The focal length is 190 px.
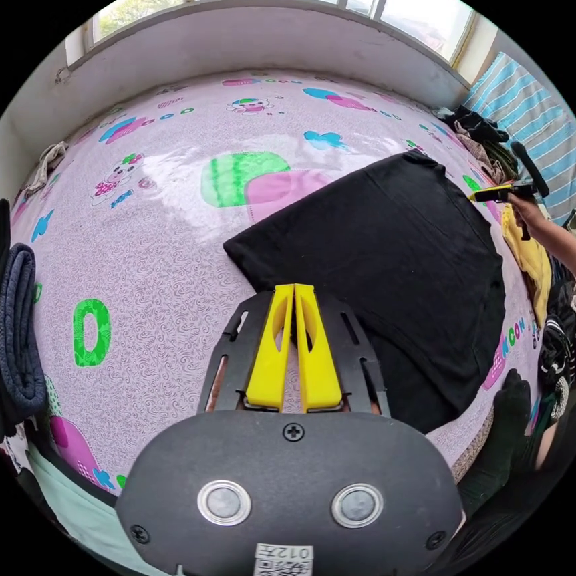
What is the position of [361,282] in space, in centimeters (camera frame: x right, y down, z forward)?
(7.3, -0.6, 17.9)

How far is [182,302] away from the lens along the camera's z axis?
161mm

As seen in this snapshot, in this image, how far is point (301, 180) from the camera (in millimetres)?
227

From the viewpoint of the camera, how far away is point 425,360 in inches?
6.17

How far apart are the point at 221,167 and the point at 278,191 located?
9.6cm

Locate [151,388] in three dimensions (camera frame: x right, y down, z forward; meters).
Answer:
(-0.126, 0.093, 0.131)

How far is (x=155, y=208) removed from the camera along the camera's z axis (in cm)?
19.2

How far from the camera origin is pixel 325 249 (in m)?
0.19

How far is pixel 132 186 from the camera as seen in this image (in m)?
0.20

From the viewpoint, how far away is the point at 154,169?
21.7cm

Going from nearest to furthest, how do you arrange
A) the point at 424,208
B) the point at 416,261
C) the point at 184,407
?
the point at 184,407 → the point at 416,261 → the point at 424,208

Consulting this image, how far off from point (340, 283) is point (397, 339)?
80 mm

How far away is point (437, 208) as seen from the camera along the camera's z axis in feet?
0.73

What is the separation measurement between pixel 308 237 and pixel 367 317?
99 millimetres

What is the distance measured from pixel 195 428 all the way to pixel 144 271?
0.18 meters

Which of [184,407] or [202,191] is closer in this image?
[184,407]

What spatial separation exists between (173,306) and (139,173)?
24.7 centimetres

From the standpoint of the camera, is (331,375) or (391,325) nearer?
(331,375)

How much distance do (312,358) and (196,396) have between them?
127 mm

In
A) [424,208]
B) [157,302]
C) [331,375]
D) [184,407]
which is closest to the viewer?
[331,375]

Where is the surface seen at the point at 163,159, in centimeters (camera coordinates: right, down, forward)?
(-20.5, -21.3, 22.6)

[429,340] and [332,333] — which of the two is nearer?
[332,333]

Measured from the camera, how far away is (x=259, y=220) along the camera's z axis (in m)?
0.20
